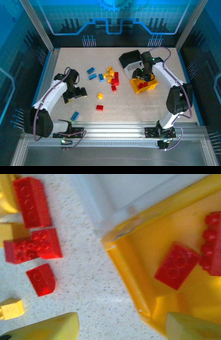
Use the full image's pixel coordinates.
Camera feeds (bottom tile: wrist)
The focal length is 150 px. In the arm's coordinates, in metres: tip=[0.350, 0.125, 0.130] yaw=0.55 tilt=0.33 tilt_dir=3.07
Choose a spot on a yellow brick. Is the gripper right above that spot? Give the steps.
Yellow brick: at (11, 308)
Spot straight below the gripper: (143, 269)
Gap right in the picture ≈ -0.253 m
Gap up in the picture ≈ -0.097 m
Picture right, in the arm's axes = (cos(yaw), sin(yaw)) = (cos(0.55), sin(0.55)) = (0.853, 0.523)
Picture up, in the arm's axes = (-sin(yaw), cos(yaw)) = (-0.523, 0.853)
Move = gap right · picture right + gap up · picture up = -0.253 · (0.853, 0.523) + (-0.097) · (-0.523, 0.853) = (-0.165, -0.215) m
Target = tip + move = (0.350, 0.125) + (-0.165, -0.215) = (0.185, -0.090) m
Length of the move = √((-0.165)² + (-0.215)²) = 0.271 m
Lined up (within 0.02 m)? 0.271 ≥ 0.02, so no
